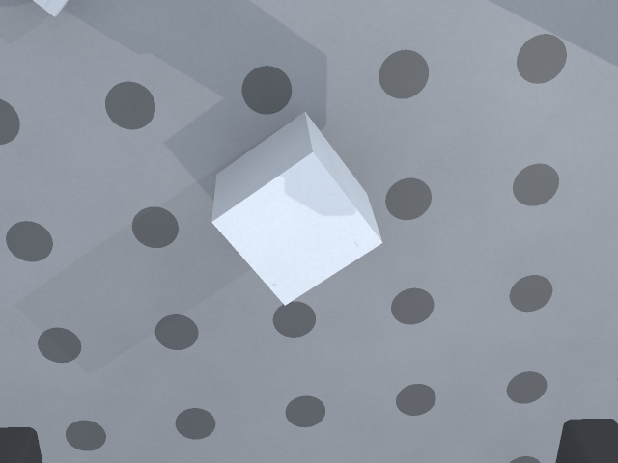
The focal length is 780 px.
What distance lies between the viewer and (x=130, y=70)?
0.177 meters

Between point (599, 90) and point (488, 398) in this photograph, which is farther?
point (488, 398)

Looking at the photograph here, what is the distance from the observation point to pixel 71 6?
169 mm

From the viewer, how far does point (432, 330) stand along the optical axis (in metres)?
0.215

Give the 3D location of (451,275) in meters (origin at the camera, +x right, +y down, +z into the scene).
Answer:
(0.038, 0.012, 0.207)

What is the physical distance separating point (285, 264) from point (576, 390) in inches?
4.21

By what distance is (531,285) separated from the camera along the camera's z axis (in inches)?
8.27

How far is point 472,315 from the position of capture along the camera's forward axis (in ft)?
0.700

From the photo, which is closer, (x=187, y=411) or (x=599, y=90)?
(x=599, y=90)

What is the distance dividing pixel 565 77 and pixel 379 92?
4.4 cm

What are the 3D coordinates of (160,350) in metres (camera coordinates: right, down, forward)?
(-0.041, 0.033, 0.212)

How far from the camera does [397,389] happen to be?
22.3cm

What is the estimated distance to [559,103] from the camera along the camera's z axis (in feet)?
0.614

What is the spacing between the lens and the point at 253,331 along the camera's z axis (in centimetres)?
21.1

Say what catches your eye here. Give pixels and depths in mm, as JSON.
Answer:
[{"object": "block", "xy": [294, 210], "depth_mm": 166}]

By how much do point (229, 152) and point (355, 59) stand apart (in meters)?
0.037

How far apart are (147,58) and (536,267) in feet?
0.372
